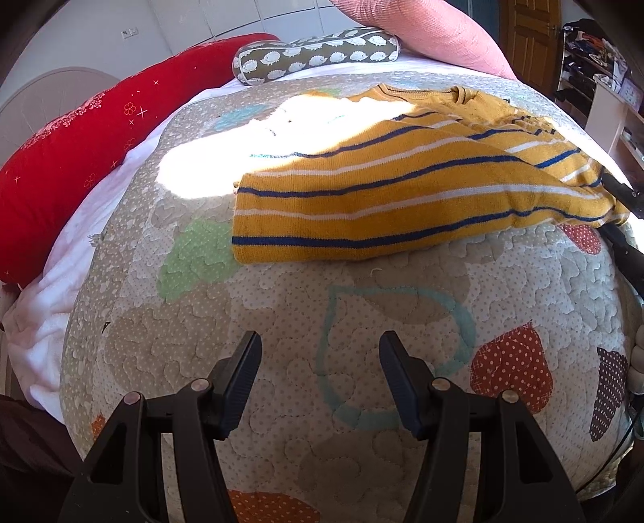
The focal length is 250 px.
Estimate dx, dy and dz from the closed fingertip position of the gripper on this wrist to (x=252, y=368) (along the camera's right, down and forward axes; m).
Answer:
(-0.029, 0.008, -0.031)

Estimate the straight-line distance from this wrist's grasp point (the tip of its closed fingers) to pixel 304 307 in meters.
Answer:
0.03

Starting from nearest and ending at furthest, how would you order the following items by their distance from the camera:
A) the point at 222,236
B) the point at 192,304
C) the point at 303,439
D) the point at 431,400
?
the point at 431,400, the point at 303,439, the point at 192,304, the point at 222,236

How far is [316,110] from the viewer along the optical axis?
0.724ft

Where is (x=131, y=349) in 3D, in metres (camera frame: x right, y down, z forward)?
(-0.147, 0.061, 0.145)

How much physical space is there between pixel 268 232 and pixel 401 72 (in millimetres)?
469

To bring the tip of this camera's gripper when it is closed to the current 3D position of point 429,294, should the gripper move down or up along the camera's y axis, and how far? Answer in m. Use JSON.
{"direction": "up", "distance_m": 0.021}

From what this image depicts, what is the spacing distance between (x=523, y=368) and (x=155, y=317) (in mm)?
258

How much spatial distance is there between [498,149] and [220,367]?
7.80 inches

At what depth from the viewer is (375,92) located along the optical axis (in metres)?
0.28

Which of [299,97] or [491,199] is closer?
[491,199]

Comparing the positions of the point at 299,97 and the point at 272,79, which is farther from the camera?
the point at 272,79

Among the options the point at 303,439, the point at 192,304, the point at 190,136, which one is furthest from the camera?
the point at 190,136

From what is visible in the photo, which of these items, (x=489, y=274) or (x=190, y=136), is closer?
(x=489, y=274)

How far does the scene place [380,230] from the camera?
14.6 centimetres

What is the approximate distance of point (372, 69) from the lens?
0.39m

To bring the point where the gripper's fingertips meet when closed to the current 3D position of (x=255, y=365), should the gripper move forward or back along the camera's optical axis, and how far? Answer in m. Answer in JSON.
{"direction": "back", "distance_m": 0.027}

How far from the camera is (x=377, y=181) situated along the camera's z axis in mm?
154

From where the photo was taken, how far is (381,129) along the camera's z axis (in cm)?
16.2

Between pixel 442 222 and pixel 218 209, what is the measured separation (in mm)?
194

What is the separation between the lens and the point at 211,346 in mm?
144

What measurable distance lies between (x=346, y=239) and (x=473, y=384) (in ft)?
0.37

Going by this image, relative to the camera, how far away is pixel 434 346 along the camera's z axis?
4.78 inches

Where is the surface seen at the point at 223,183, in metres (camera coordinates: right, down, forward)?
(-0.104, -0.094, 0.241)

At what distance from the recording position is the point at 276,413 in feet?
0.38

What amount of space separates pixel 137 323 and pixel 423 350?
0.21m

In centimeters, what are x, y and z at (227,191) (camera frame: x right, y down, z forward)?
(-9.5, -8.1, 23.1)
